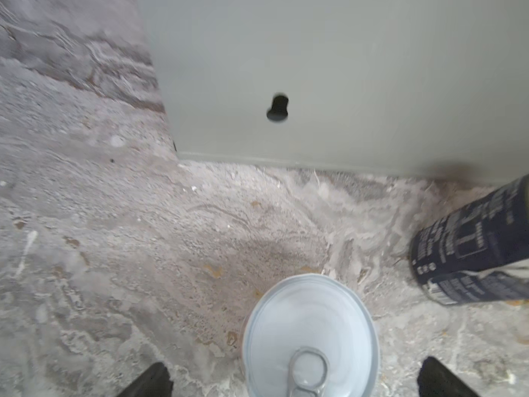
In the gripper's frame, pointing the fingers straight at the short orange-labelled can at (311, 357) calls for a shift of 11 millimetres to the right and 29 millimetres down.
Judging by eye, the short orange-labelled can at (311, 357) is 134 millimetres from the camera.
